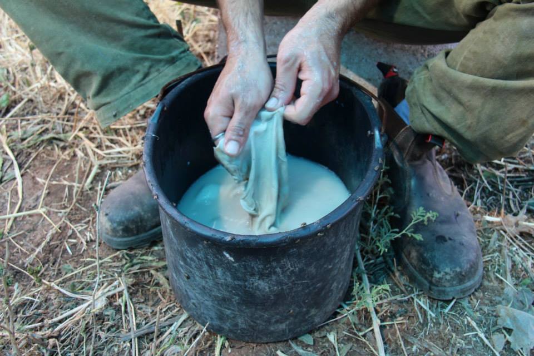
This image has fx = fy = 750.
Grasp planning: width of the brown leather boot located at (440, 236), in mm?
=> 120 millimetres
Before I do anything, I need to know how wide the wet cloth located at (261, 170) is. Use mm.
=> 90 millimetres
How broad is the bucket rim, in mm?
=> 301 millimetres
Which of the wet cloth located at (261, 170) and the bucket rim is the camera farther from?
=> the wet cloth
